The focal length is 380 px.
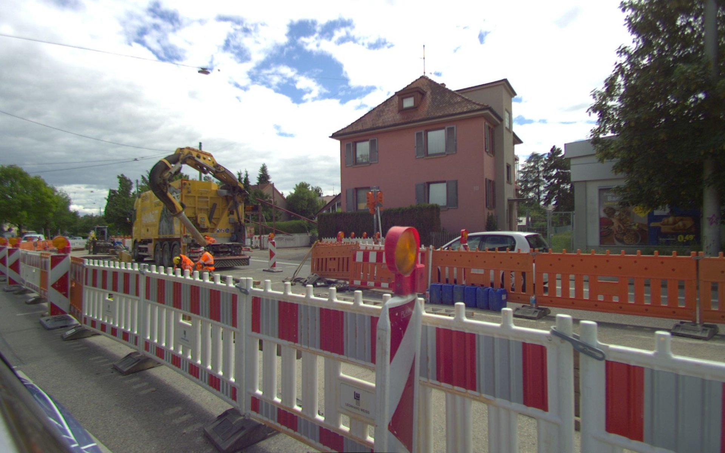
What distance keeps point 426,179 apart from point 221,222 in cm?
1115

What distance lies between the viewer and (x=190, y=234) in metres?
15.2

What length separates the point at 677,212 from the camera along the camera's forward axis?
1502 centimetres

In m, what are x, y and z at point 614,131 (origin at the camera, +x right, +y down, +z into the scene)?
(8.62, -3.03, 12.58)

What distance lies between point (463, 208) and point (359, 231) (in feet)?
18.9

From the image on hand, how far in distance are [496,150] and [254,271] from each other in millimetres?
14761

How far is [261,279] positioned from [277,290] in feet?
11.8

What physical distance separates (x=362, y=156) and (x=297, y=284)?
14173 mm

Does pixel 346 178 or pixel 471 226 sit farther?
pixel 346 178

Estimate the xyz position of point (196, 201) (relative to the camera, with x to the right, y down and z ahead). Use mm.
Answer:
(-6668, -958, 15642)

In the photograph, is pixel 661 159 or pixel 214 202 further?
pixel 214 202

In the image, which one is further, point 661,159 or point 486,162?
point 486,162

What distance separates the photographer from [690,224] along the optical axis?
1484 centimetres

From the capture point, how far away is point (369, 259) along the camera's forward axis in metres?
9.06

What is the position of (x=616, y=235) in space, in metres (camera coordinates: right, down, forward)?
(11.12, 0.42, 16.11)

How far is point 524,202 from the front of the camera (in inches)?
846

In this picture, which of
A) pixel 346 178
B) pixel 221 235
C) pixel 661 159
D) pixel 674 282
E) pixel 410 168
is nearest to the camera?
pixel 674 282

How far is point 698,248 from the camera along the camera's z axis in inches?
578

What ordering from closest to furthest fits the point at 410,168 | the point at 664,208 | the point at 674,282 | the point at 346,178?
the point at 674,282 < the point at 664,208 < the point at 410,168 < the point at 346,178

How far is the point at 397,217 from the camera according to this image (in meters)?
18.8

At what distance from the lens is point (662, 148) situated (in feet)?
36.0

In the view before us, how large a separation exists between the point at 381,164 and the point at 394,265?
14788 millimetres

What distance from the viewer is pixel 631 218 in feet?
52.0
